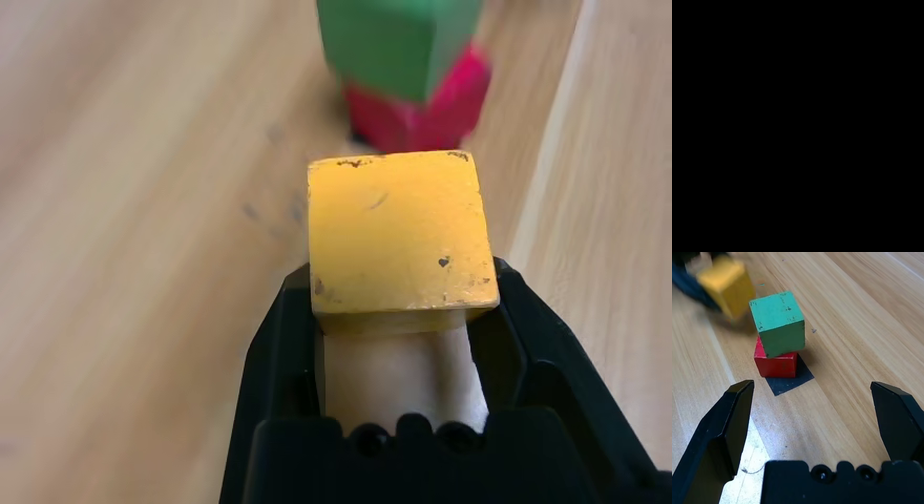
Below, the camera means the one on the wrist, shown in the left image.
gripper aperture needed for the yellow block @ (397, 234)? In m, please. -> I'd estimate 0.042 meters.
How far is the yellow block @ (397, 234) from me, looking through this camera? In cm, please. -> About 9.7 centimeters from the camera.
